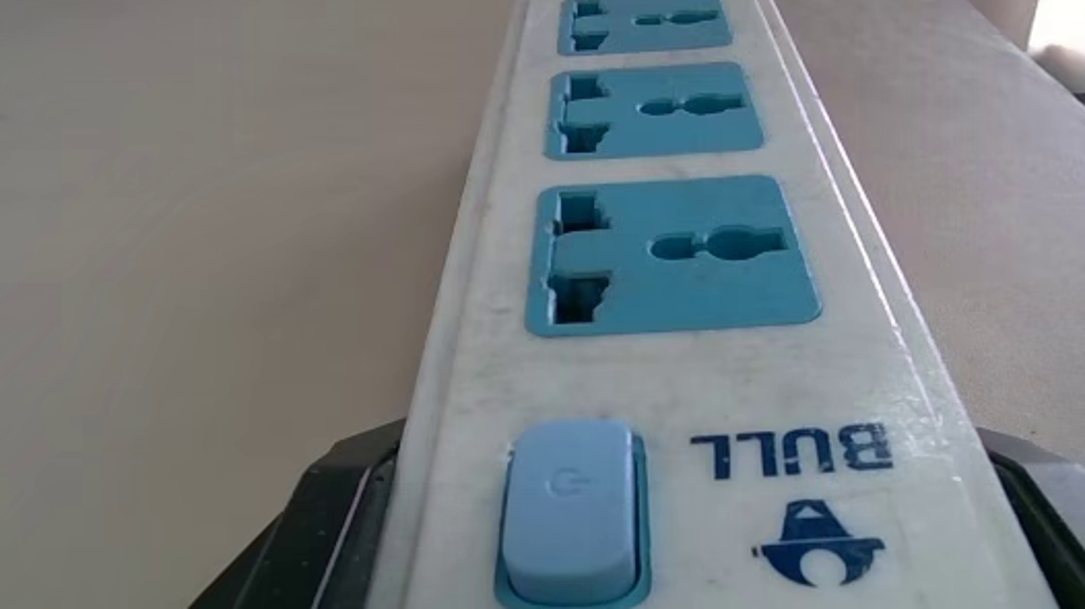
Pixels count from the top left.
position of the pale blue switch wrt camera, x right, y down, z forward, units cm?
-0.2, 1.1, 6.6
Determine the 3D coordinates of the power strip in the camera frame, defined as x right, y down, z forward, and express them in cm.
0.9, 1.6, 6.3
